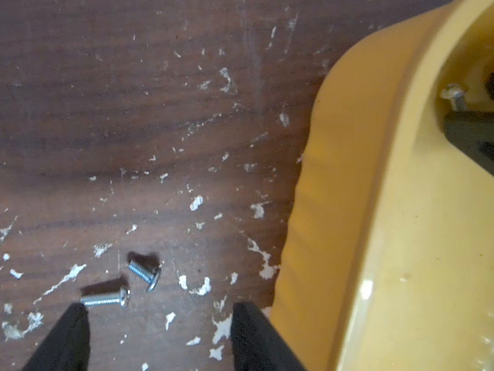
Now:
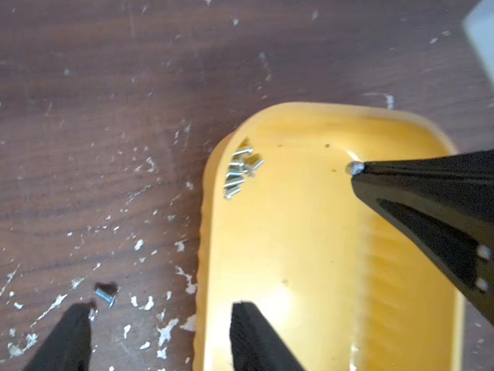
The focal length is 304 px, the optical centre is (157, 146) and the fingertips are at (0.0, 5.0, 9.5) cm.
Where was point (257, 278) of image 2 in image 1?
[369, 267]
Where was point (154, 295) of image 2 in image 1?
[213, 277]
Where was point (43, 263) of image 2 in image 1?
[53, 217]
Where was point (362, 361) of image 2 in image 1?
out of view
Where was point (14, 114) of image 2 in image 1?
out of view
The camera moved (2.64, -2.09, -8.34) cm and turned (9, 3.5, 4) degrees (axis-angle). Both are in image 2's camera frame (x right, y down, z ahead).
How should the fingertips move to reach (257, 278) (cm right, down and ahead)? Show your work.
Same point in image 1: (369, 267)
Lens distortion: small
Corrected for the turn = (369, 267) rotated by (-9, -3.5, -4) degrees = (366, 304)
Shift in x = 366 - 257 = 109 px
Pixels from centre = 366 - 157 = 209 px
Depth = (focal length × move right - pixels from centre × move ahead) / shift = (304 × 2.64 - 209 × (-8.34)) / 109 = (802.56 - (-1743.06)) / 109 = 2545.62 / 109 = 23.4 cm
Right of the camera ≈ 7.7 cm
Down from the camera ≈ 9.5 cm
Offset = (right, down, depth) - fingertips = (7.7, 9.5, 23.4) - (0.0, 5.0, 9.5) = (7.7, 4.5, 13.9) cm
Between the fingers? no
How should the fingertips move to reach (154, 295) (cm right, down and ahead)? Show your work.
Same point in image 1: (213, 277)
Lens distortion: small
Corrected for the turn = (213, 277) rotated by (-9, -3.5, -4) degrees = (209, 332)
Shift in x = 209 - 154 = 55 px
Pixels from centre = 209 - 157 = 52 px
Depth = (focal length × move right - pixels from centre × move ahead) / shift = (304 × 2.64 - 52 × (-8.34)) / 55 = (802.56 - (-433.68)) / 55 = 1236.24 / 55 = 22.5 cm
Right of the camera ≈ -0.2 cm
Down from the camera ≈ 10.3 cm
Offset = (right, down, depth) - fingertips = (-0.2, 10.3, 22.5) - (0.0, 5.0, 9.5) = (-0.2, 5.3, 13.0) cm
Between the fingers? no
